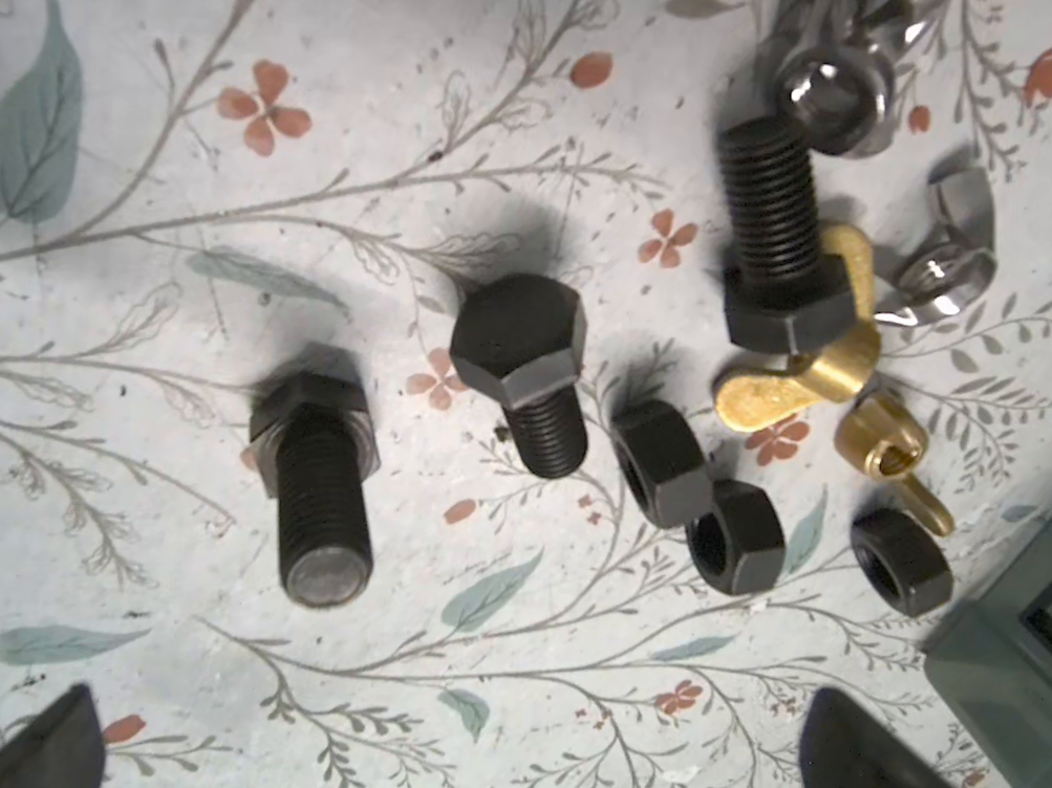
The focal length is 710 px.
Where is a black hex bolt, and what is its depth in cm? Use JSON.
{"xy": [515, 343], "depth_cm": 12.7}
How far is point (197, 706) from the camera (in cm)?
18.0
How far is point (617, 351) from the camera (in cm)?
15.7
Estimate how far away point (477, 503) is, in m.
0.170
